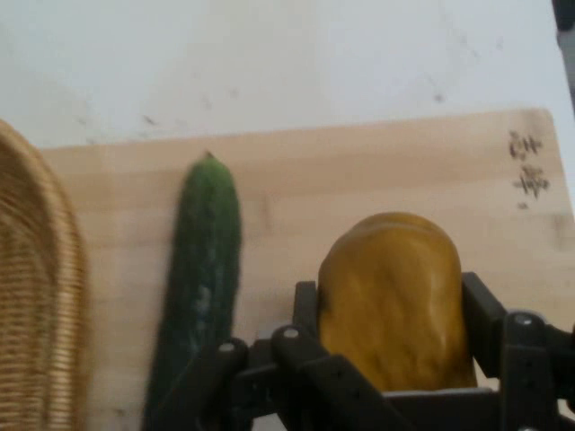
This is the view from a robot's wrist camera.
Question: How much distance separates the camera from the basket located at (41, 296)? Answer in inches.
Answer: 12.6 inches

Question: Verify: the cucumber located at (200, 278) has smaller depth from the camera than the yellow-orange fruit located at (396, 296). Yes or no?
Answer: no

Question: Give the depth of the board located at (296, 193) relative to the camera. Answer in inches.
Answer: 13.2 inches

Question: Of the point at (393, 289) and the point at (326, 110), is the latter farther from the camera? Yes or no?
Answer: yes

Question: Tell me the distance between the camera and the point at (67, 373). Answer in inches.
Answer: 9.4 inches

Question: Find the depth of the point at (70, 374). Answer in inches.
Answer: 9.4 inches

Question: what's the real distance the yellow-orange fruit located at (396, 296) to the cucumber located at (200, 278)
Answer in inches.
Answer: 5.8 inches

